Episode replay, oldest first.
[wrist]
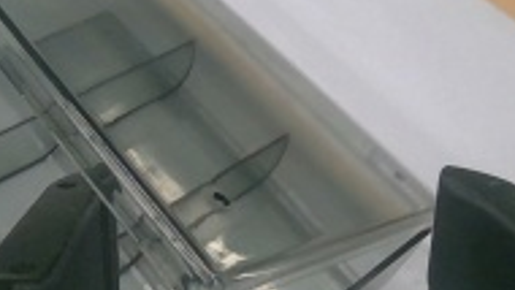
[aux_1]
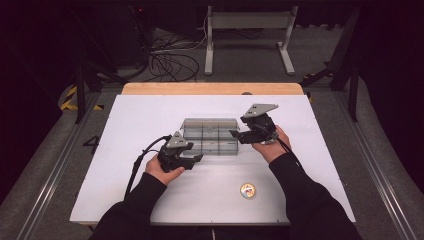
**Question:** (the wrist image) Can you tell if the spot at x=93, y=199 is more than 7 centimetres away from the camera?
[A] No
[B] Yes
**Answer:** B

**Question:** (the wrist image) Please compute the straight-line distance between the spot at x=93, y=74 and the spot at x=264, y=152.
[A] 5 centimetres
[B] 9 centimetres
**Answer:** B

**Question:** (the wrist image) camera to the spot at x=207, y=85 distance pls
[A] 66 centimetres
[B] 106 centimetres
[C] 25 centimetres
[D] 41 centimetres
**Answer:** C

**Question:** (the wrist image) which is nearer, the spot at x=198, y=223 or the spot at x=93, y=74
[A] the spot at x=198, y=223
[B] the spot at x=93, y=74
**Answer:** A

